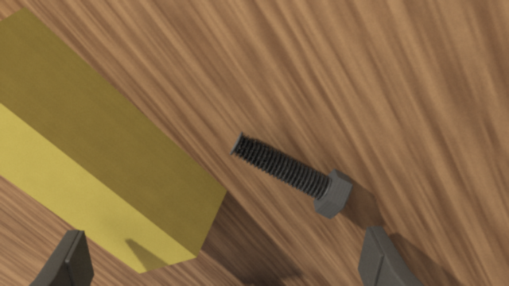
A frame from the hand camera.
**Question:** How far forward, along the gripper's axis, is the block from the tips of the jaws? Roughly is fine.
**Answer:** 8 millimetres

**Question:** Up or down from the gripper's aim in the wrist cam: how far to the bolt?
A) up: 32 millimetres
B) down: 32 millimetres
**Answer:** A

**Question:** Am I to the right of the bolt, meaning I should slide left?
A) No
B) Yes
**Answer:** A

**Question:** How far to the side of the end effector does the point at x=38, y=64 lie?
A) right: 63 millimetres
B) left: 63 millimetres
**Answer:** B

